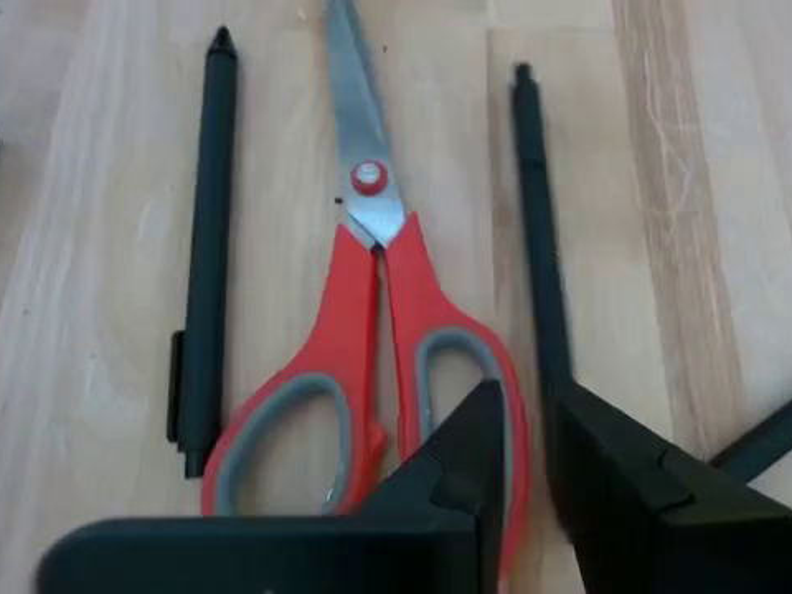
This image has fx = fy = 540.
how far till the fingertips are even with the red-handled scissors
2.5 cm

am i left of the red-handled scissors
True or false?
false

Lateral offset, tool tip to the black pen near x=197, y=357?
left: 8.2 cm

find the forward offset of the black pen near x=197, y=357 from the fingertips along the approach axis
2.9 cm

